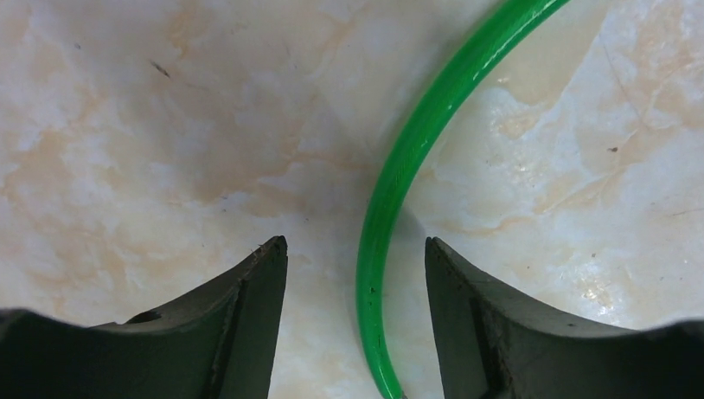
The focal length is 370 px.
The distance from the camera to point x=412, y=155 is 0.13 m.
Out of point x=429, y=20 and point x=336, y=230, the one further from the camera is point x=336, y=230.
Comparing point x=98, y=340 with point x=169, y=290, the nearer to the camera is point x=98, y=340.
The depth of point x=693, y=190 is 0.13 m.
Point x=429, y=20 and point x=693, y=190 sit about 0.11 m from each other.
From where the picture was taken, point x=417, y=186 is about 0.15 m away.
